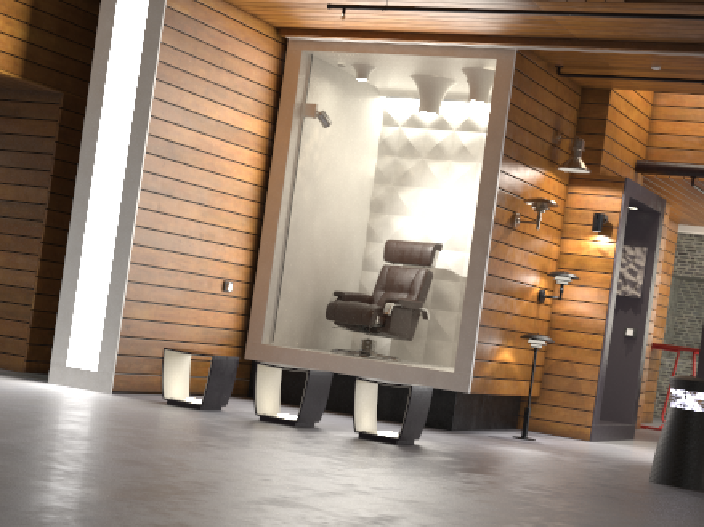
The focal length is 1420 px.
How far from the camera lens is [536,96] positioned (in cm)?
1152

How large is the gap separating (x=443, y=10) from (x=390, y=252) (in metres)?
3.23

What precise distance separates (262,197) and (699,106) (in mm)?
4466

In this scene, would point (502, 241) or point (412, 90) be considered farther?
point (412, 90)

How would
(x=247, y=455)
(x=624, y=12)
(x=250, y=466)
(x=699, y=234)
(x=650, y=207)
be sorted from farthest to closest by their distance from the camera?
(x=699, y=234) > (x=650, y=207) > (x=624, y=12) > (x=247, y=455) > (x=250, y=466)

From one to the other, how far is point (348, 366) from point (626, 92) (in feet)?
12.3

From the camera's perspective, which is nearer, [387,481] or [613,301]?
[387,481]

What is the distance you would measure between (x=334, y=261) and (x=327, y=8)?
297 centimetres

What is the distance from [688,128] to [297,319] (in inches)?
168

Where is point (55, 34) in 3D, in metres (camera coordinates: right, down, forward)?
(-2.30, -1.78, 11.14)

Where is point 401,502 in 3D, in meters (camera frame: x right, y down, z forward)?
(0.22, 1.03, 6.11)

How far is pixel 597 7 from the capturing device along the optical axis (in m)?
9.56

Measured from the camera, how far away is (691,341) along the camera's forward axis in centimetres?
2060

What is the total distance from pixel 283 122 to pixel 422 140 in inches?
69.6

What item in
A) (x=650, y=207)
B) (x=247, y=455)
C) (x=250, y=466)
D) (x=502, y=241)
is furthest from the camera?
(x=650, y=207)

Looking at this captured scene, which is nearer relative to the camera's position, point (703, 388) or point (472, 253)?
point (703, 388)

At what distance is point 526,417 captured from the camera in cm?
1136

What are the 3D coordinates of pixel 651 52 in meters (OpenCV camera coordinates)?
(2.19, -1.54, 10.38)

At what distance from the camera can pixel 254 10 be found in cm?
1122

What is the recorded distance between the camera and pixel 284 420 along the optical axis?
9.49m

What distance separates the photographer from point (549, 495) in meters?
7.21

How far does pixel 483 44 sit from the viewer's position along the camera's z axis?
1095 centimetres

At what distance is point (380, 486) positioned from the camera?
6620mm
